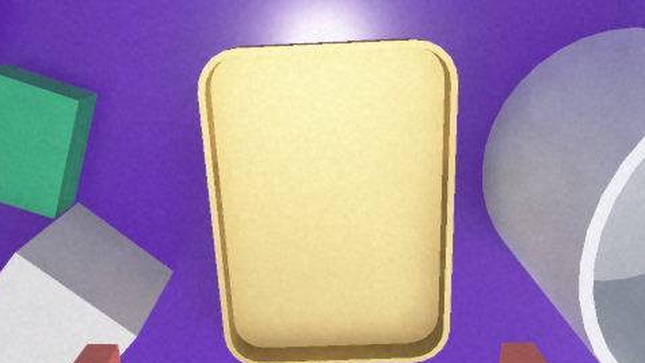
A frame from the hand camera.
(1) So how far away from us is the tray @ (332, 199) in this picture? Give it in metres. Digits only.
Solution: 0.198
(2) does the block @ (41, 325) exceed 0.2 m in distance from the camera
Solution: No.
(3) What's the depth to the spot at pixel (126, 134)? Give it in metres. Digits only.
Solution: 0.194
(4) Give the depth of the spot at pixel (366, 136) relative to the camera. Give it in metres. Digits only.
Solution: 0.192
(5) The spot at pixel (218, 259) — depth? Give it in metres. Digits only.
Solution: 0.194
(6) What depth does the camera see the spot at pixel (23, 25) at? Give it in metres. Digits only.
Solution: 0.184
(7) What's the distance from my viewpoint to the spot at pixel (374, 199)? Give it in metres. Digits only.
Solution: 0.198
